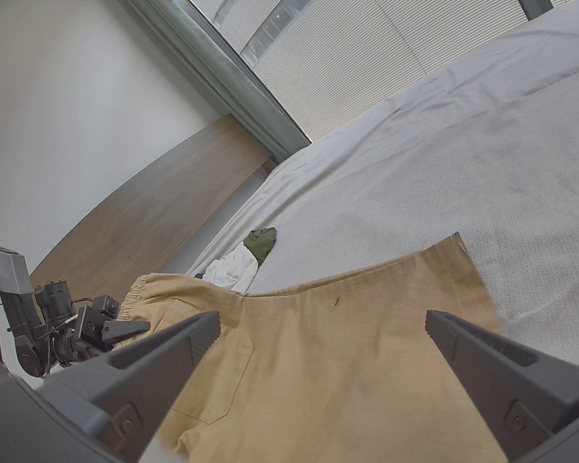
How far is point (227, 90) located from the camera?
1157 millimetres

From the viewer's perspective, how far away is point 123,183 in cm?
94.9

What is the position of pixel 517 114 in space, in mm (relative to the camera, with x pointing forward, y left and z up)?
(175, -295, 144)

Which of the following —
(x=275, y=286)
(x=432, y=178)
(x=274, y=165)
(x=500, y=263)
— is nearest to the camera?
(x=500, y=263)

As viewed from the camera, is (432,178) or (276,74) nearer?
(432,178)

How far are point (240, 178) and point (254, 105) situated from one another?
42.8 cm

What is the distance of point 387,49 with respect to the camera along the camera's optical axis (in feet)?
2.483

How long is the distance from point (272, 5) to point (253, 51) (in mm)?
296

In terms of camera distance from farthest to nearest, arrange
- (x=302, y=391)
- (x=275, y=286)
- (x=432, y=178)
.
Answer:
(x=275, y=286), (x=432, y=178), (x=302, y=391)

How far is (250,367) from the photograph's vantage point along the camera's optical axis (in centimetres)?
24.5

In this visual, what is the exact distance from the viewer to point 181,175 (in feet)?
3.498

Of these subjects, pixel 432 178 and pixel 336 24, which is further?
pixel 336 24

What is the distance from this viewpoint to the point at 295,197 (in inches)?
23.69

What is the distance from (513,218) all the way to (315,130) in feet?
4.146

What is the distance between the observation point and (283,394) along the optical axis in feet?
0.596

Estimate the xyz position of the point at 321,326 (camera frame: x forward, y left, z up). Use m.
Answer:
(0.212, -0.030, -0.093)

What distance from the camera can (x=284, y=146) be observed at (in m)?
1.316

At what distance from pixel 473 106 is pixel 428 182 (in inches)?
7.87

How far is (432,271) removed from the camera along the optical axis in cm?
14.9

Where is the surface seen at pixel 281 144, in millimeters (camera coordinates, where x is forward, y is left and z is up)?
(1307, 55, 526)

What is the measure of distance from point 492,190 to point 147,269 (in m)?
1.096

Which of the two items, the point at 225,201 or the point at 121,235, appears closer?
the point at 121,235

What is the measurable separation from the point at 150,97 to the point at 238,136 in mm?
593
